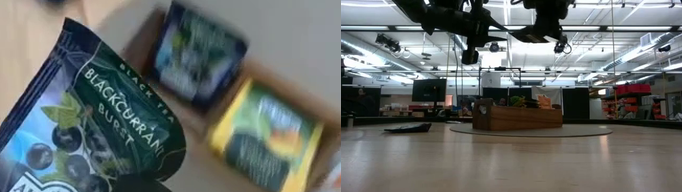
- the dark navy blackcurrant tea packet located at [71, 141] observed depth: 11.0 cm
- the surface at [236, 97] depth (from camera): 26.1 cm
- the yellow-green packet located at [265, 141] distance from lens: 24.2 cm
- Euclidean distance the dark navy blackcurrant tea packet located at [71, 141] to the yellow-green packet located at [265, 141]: 16.4 cm
